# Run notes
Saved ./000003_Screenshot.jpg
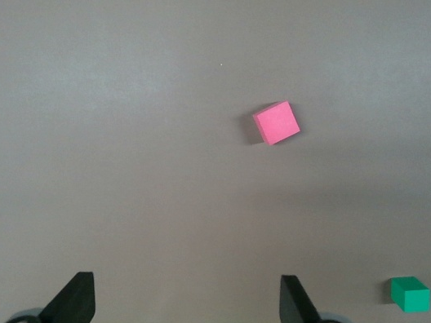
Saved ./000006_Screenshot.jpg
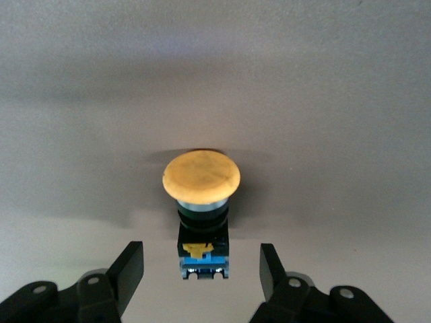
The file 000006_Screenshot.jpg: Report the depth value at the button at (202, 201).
11.8 centimeters

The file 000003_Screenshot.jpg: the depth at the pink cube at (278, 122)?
56.5 centimeters

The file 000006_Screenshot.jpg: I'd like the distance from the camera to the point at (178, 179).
12.3 centimeters

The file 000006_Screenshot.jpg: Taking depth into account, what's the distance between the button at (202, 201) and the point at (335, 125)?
8.1 centimeters

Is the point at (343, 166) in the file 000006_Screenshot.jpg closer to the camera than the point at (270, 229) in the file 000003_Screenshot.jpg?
Yes

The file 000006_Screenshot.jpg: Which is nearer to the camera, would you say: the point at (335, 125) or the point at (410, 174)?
The point at (335, 125)

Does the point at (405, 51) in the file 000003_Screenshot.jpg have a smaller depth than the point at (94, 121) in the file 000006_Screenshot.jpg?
No

